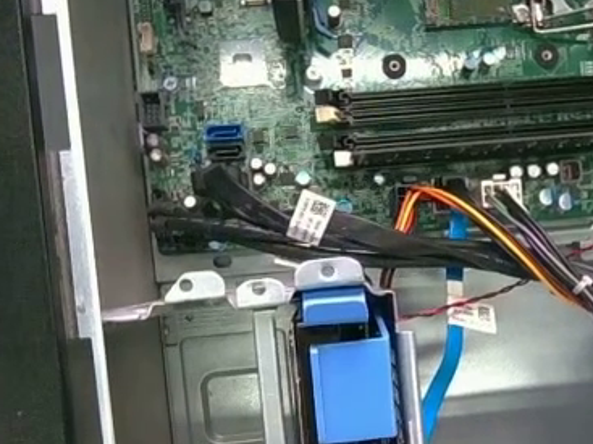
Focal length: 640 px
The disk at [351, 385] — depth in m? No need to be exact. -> ~0.16 meters
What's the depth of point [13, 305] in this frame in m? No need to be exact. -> ~0.15 meters
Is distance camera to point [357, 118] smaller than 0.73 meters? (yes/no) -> yes
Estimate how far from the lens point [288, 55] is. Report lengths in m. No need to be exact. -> ~0.31 meters
